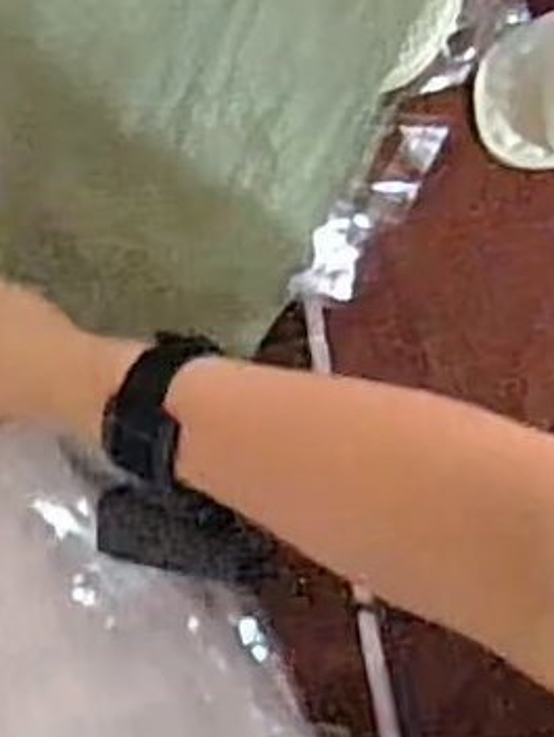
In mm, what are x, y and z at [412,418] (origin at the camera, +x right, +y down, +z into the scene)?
(47, 17, 425)

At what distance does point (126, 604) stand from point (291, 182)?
22.7 cm

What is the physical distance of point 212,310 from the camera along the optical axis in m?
0.640

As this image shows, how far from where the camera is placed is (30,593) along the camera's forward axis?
0.641 metres

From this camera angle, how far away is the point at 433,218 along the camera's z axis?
29.14 inches

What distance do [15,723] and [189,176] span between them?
0.929ft

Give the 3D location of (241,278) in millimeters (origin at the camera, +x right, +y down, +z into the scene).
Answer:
(-18, -47, 640)

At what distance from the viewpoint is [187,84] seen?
2.012 ft

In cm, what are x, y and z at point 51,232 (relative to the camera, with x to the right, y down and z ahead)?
(-11.1, -6.8, 62.6)

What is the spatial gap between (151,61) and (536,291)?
0.272 m

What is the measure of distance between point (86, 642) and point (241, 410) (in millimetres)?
232

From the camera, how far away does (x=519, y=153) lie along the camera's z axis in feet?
2.406

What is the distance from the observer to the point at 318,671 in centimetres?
68.3

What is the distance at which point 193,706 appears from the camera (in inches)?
24.51

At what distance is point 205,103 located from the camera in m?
0.618

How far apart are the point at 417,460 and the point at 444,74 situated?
0.381 metres

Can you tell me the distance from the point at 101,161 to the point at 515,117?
26.4 cm

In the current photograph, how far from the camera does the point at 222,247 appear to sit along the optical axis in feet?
2.086
